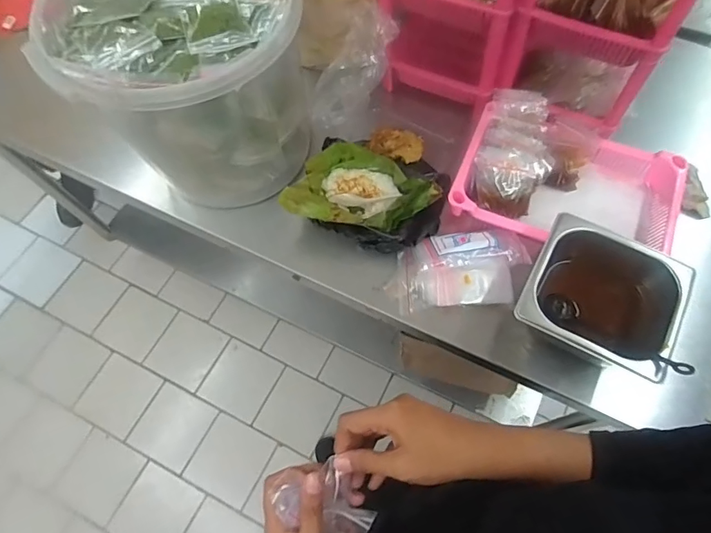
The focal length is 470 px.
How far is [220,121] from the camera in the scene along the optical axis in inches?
23.10

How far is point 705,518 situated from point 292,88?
60.8 cm

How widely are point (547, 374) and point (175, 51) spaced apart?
1.918ft

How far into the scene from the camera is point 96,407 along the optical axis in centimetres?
148.6

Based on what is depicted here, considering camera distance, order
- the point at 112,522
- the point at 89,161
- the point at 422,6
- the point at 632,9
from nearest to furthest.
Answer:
the point at 632,9 < the point at 422,6 < the point at 89,161 < the point at 112,522

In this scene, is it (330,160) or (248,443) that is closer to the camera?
(330,160)

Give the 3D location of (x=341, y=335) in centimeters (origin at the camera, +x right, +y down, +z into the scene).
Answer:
(-3.7, 19.2, 132.0)

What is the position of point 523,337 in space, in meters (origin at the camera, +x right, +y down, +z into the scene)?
(0.231, 0.098, 0.626)

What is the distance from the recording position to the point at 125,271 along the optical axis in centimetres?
155.1

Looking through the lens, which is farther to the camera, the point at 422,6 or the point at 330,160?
the point at 330,160

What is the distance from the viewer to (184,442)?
1348 mm

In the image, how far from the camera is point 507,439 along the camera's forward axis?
0.381 m

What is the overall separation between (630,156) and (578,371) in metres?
0.331

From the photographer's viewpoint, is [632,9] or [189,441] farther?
[189,441]

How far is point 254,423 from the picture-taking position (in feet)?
4.432

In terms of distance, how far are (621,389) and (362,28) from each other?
2.487 ft

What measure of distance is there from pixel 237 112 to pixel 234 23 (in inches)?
3.95

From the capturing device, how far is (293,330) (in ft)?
4.597

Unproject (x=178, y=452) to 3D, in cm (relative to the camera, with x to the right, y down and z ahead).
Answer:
(-48.5, 51.5, 134.0)

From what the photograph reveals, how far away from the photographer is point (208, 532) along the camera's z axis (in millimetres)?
1268

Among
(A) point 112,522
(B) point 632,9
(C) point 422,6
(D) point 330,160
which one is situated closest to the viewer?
(B) point 632,9

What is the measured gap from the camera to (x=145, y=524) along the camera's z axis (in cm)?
127.4

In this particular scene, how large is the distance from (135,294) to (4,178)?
25.26 inches
